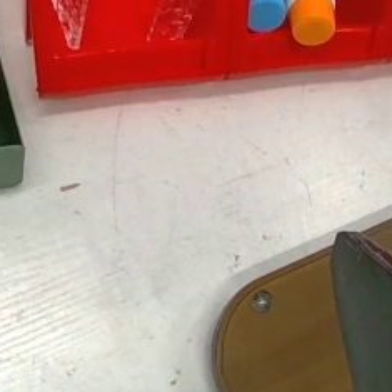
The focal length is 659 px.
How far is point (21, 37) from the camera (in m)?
0.430
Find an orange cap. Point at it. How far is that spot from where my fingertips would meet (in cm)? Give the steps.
Where the fingertips would meet: at (155, 243), depth: about 14.9 cm
Orange cap: at (312, 21), depth: about 40.2 cm
Ahead = object depth - fingertip depth = 40.2 - 14.9 = 25.3 cm
Right of the fingertips: about 8.7 cm
Down from the fingertips: about -10.7 cm
Straight-line distance = sqrt(ahead^2 + right^2 + down^2) = sqrt(25.3^2 + 8.7^2 + (-10.7)^2) = 28.8 cm
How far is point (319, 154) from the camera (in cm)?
45.0
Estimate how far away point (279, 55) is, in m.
0.425
